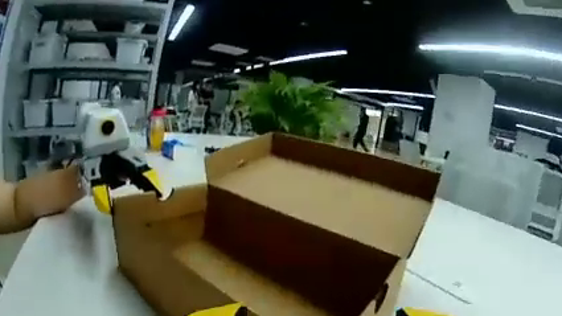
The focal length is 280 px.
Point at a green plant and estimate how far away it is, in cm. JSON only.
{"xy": [283, 106], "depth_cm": 80.9}
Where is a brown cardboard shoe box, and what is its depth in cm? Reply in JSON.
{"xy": [298, 229], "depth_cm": 30.5}
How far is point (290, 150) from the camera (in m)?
0.471
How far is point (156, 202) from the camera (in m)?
0.314
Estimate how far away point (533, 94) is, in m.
3.858
